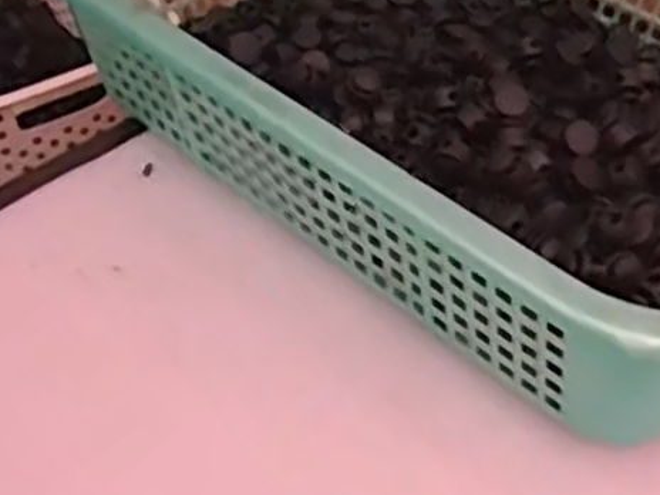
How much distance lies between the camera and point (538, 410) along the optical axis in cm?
38.7

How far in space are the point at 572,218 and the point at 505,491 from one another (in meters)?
0.12

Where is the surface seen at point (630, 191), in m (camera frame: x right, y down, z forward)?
(0.130, -0.024, 0.446)

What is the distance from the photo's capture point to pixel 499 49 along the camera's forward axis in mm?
537

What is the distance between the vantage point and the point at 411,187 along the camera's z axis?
35.3cm

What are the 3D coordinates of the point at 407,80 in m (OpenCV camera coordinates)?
(0.039, -0.083, 0.517)

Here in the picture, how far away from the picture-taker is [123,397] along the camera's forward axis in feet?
1.58

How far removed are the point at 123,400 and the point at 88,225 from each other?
0.08 metres

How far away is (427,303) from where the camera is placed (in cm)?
40.9

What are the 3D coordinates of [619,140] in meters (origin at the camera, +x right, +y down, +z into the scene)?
(0.132, -0.049, 0.468)

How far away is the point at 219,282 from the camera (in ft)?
1.56

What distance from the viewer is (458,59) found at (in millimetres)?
527

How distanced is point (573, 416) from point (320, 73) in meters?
0.23

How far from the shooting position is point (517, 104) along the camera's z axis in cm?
49.6

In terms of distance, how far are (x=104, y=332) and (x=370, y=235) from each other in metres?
0.14

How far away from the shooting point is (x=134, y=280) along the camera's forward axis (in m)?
0.47
